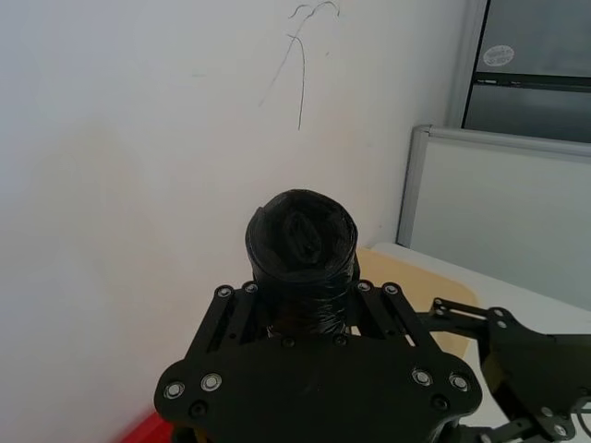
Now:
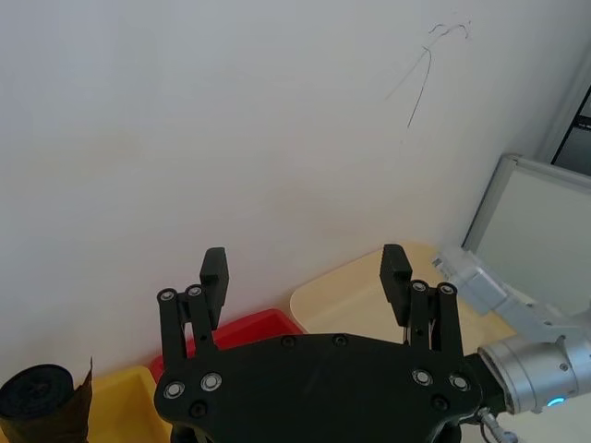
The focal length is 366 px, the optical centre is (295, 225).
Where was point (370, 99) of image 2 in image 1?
[240, 109]
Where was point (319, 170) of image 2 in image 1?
[199, 209]
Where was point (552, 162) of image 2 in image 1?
[462, 126]
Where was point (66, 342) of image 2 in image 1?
out of view
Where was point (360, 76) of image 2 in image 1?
[216, 85]
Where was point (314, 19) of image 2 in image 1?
[120, 27]
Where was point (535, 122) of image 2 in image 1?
[436, 89]
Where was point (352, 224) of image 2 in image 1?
hidden
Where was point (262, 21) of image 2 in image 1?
[31, 43]
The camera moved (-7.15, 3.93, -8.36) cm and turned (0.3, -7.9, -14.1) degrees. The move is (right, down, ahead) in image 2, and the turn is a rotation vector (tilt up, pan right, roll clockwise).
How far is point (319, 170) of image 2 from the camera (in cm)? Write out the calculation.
In image 1: (199, 209)
Lens distortion: small
Corrected for the turn = (199, 209) rotated by (-0.3, 7.9, 14.1) degrees = (257, 195)
Disparity in x = 257 - 319 = -62 px
Pixels from centre = 257 - 295 = -38 px
Depth = (focal length * move right - pixels from centre * move ahead) / disparity = (366 * (-7.15) - (-38) * (-8.36)) / (-62) = (-2616.9 - 317.68) / (-62) = -2934.58 / (-62) = 47.3 cm
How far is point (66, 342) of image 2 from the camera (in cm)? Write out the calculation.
In image 1: out of view, so can't triangulate
Depth: about 35.3 cm
